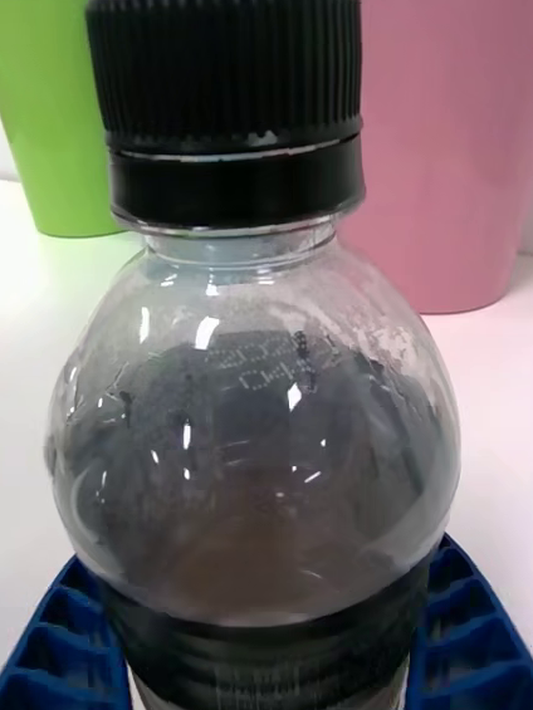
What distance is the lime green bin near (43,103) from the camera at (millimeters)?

~458 millimeters

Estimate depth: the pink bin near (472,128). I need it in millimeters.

~298 millimeters

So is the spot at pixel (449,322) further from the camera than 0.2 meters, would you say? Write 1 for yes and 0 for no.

1

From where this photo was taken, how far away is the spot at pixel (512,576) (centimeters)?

~18.8 centimeters

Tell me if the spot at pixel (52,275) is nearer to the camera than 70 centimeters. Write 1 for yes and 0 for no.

1

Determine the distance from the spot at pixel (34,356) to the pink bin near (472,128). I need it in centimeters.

~31.5 centimeters

